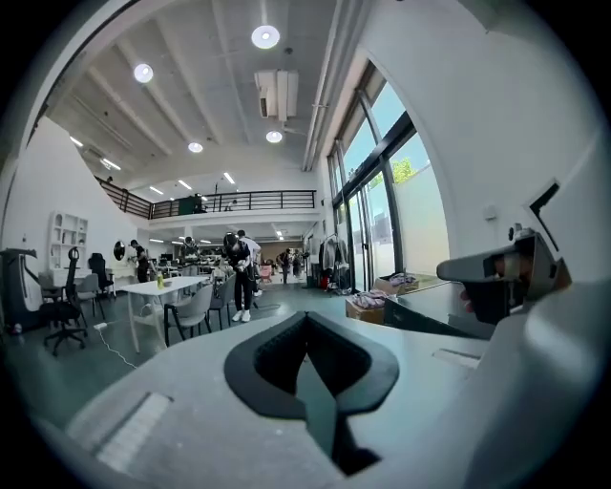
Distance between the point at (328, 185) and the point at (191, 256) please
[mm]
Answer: Around 4870 millimeters.
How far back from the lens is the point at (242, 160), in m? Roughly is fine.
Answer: Around 5.47 meters.
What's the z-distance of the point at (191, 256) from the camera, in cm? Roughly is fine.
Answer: Around 338 centimeters.
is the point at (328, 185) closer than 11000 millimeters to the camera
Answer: Yes.
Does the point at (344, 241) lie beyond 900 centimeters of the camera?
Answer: No.
